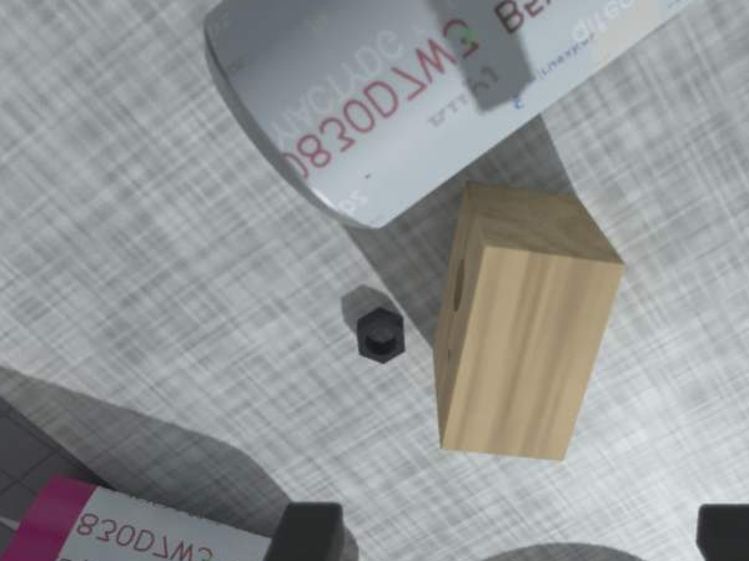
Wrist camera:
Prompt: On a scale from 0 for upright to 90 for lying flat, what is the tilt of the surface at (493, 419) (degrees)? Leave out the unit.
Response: 90

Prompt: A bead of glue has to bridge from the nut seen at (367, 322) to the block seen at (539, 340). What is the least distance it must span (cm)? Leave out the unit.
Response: 1.0

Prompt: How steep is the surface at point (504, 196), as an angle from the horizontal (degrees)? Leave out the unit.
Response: 90

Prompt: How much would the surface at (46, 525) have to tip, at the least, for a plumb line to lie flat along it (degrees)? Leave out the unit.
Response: 12

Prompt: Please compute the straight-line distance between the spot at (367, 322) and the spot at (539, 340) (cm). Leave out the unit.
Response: 7.0

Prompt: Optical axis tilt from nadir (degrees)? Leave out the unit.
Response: 27

